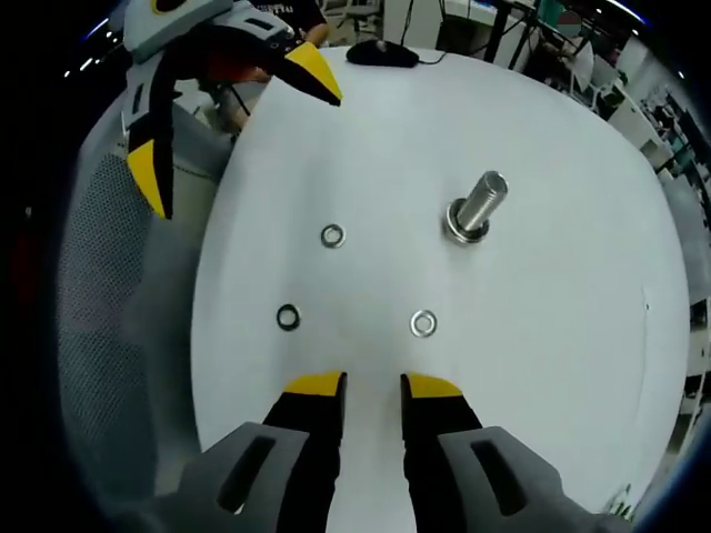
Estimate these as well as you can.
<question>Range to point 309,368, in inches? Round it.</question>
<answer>6</answer>
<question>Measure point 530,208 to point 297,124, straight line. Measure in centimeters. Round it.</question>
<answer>26</answer>
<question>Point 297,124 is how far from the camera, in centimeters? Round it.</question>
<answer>22</answer>
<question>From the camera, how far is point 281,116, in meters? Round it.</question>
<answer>0.22</answer>
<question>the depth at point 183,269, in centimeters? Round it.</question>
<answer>17</answer>
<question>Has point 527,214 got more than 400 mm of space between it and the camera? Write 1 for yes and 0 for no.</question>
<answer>0</answer>
